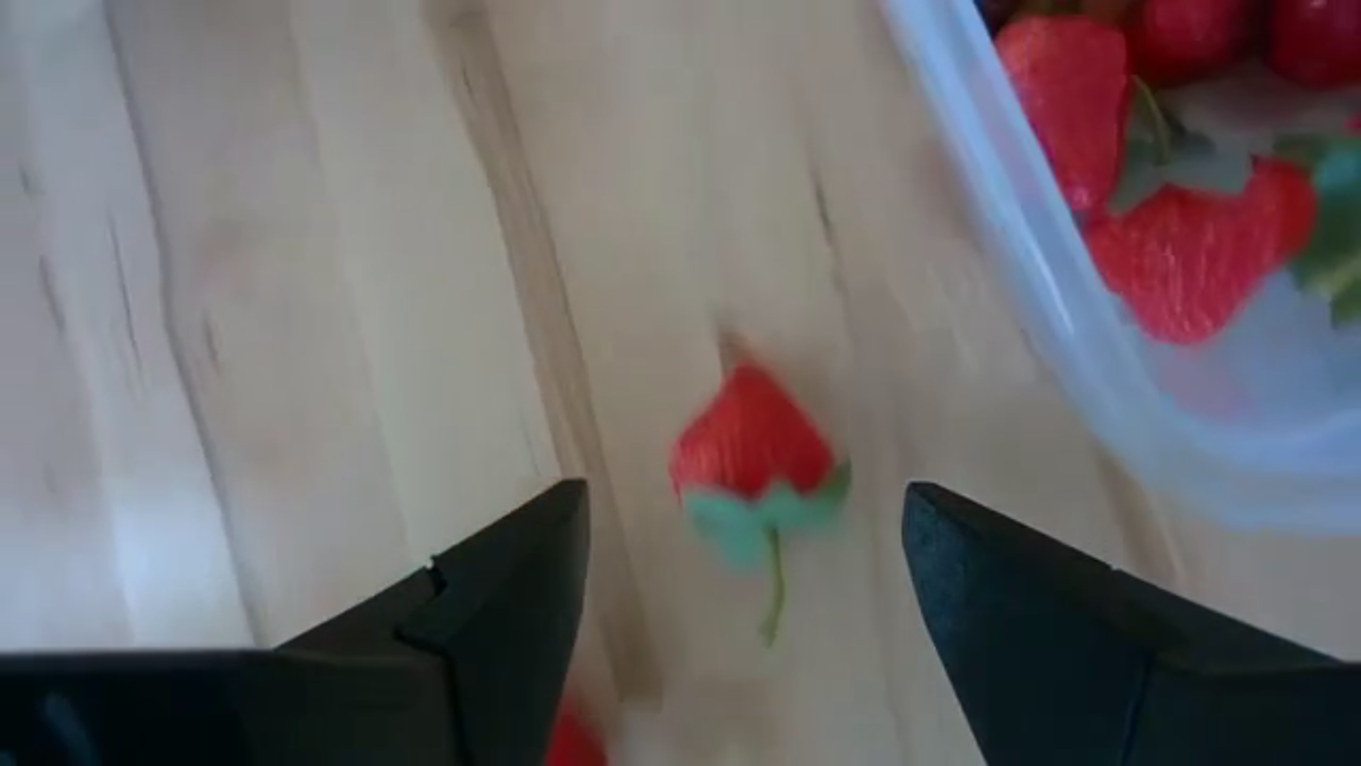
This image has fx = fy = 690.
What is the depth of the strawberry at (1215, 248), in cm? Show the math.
Real size ≈ 2.2 cm
Endpoints: (1186, 190), (1243, 304)
Apparent size = √((1243 − 1186)² + (304 − 190)²) = 127 px
Depth = focal length × real size ÷ apparent size = 690 × 2.2 ÷ 127 = 12.0 cm
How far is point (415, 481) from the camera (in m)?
0.174
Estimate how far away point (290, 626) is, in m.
0.180
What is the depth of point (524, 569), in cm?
7.5
